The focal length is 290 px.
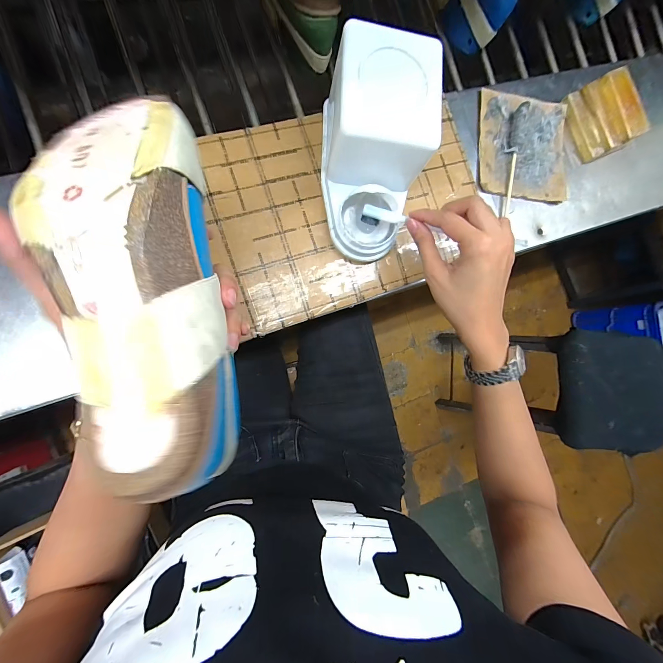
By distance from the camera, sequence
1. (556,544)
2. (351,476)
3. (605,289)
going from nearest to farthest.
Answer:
(556,544), (351,476), (605,289)

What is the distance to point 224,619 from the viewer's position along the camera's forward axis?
150mm

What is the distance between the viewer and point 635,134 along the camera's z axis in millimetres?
411

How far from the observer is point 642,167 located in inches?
17.87

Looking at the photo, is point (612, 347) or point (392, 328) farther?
point (392, 328)

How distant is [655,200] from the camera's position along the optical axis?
1.475 feet

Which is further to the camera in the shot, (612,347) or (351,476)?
(612,347)

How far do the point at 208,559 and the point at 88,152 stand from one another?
0.795 ft

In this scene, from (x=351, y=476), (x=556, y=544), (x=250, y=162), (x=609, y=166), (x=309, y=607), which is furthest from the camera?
(x=609, y=166)

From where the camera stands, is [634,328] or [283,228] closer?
[283,228]

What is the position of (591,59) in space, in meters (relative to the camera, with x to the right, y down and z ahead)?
(0.460, -0.481, 0.509)

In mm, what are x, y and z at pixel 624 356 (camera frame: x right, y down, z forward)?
(664, 57, 653)

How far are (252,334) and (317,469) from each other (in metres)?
0.189

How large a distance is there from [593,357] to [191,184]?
852mm

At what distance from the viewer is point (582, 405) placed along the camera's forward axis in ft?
2.186

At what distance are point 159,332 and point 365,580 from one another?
0.631 feet

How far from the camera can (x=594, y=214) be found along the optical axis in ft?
1.404

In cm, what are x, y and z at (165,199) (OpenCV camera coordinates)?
(-8.5, -6.8, 14.8)

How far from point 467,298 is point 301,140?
269mm

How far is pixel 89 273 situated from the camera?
14.0cm

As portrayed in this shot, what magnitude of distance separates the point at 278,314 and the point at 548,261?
1.490 m

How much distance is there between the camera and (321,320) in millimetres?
437

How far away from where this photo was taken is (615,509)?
142.3cm
